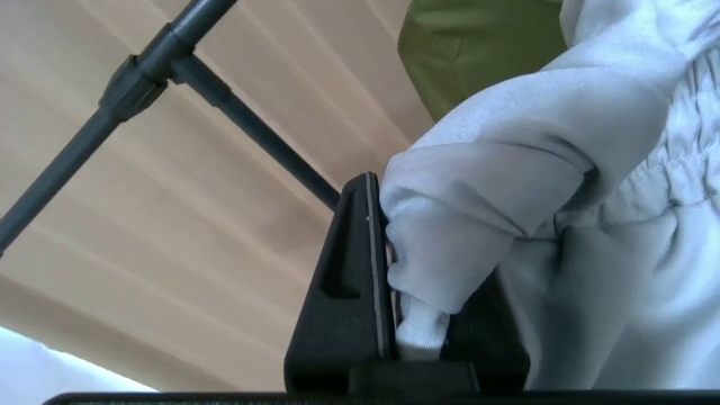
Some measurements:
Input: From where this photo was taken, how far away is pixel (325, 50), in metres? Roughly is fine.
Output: ~0.59 metres
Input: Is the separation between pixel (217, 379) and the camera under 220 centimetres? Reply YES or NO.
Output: YES
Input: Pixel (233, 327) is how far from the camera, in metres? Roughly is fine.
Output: ~0.94 metres
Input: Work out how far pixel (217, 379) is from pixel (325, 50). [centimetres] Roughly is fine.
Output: ~98 centimetres
